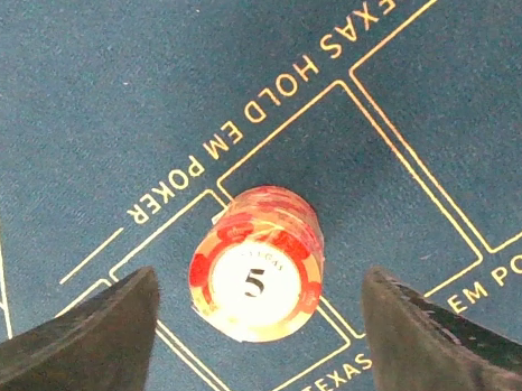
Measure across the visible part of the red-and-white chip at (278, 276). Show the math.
True size ≈ 3.9 cm
Opposite edges: (212, 229), (317, 305)
Size in pixels = √((317 - 212)² + (305 - 229)²) = 130 px
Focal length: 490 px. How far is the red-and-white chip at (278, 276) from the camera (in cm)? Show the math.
Depth = focal length · true size / size in pixels = 490 · 3.9 / 130 = 14.7 cm
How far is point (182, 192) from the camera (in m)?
0.19
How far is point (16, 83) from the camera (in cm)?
18.2
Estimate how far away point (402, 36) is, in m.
0.16
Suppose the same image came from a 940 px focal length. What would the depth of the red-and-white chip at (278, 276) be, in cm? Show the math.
Depth = focal length · true size / size in pixels = 940 · 3.9 / 130 = 28.2 cm
